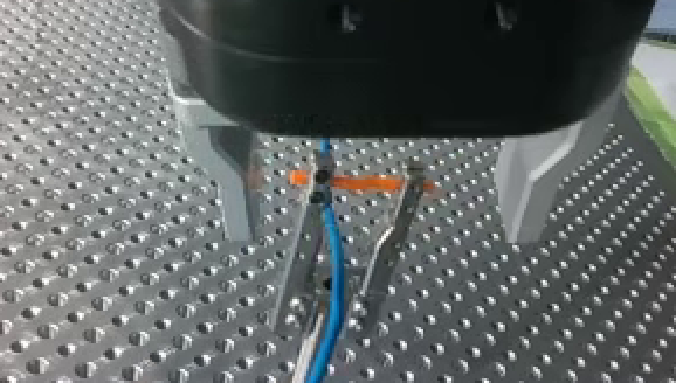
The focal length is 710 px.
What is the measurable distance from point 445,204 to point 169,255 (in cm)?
19.3

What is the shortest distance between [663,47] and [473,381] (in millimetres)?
647

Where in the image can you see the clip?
(356, 180)

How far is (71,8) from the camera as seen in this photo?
589mm

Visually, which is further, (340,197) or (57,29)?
(57,29)

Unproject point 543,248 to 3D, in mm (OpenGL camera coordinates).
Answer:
(133, -37, -462)

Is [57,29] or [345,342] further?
[57,29]

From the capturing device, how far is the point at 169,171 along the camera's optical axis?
44.0cm

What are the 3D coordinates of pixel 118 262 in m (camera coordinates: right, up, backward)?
(-0.114, -0.037, -0.368)

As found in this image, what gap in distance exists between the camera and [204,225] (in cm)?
40.6

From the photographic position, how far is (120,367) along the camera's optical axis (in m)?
0.32

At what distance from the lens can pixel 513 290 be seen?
42.1cm

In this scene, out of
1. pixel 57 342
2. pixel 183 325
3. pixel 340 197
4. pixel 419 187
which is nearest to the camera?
pixel 419 187

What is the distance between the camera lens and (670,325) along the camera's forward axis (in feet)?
1.40

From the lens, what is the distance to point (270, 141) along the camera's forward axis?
0.49 m

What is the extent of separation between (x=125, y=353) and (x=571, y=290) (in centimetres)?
26.4

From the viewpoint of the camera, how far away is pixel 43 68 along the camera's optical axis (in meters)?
0.50

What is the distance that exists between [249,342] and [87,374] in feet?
0.24
